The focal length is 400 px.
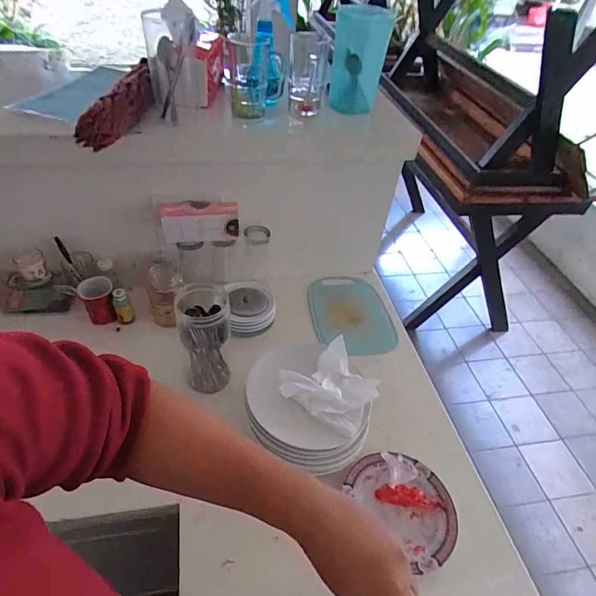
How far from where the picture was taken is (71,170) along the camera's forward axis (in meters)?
0.692

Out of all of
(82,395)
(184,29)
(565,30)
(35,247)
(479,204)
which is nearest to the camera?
(82,395)

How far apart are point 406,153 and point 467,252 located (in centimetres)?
206.4

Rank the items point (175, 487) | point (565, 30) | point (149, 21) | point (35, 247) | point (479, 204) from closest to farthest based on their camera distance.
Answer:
point (175, 487)
point (149, 21)
point (35, 247)
point (565, 30)
point (479, 204)

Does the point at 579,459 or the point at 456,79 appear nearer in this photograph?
the point at 579,459

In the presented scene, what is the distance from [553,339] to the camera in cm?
196.7

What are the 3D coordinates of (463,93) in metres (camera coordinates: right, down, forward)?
(0.807, -1.002, 2.053)

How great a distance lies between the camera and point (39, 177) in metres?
0.689

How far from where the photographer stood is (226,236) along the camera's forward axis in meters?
0.808

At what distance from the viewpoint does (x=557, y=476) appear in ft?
4.851

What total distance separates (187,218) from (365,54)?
451mm

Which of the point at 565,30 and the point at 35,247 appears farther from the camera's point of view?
the point at 565,30

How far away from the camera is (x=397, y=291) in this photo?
2.184 m

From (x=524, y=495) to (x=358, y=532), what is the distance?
55.23 inches

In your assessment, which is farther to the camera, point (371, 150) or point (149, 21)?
point (371, 150)

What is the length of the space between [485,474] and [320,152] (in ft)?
4.222

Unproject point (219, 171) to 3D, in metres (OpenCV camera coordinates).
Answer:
(-0.151, -0.241, 0.771)

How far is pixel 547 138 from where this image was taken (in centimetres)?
137.4

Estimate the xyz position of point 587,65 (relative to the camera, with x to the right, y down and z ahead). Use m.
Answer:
(0.868, -0.699, 1.279)

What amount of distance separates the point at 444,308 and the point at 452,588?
1500mm

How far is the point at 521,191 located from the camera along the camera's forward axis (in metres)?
1.415

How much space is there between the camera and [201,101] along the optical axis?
84.9 centimetres

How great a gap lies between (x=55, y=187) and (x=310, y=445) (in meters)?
0.628
